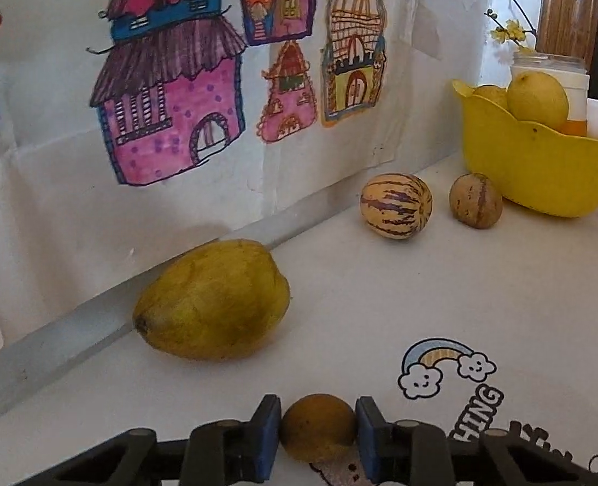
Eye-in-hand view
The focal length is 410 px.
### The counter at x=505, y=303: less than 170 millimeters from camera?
No

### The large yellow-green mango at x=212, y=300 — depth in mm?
The large yellow-green mango at x=212, y=300 lies at roughly 162 millimeters from the camera.

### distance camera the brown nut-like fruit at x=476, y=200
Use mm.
The camera is separated from the brown nut-like fruit at x=476, y=200 by 312 millimeters.

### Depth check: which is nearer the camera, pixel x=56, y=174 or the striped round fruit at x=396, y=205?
Of pixel x=56, y=174 and the striped round fruit at x=396, y=205, nearest the camera position is pixel x=56, y=174.

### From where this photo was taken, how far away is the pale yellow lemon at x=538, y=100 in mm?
From the viewpoint of this photo, the pale yellow lemon at x=538, y=100 is 279 millimeters away.

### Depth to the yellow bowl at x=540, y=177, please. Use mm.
The estimated depth of the yellow bowl at x=540, y=177 from the camera is 321 millimeters.

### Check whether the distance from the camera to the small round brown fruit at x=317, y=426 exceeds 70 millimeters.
Yes

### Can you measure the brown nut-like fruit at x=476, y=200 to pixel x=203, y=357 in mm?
distance from the brown nut-like fruit at x=476, y=200 to pixel x=203, y=357 is roughly 250 millimeters

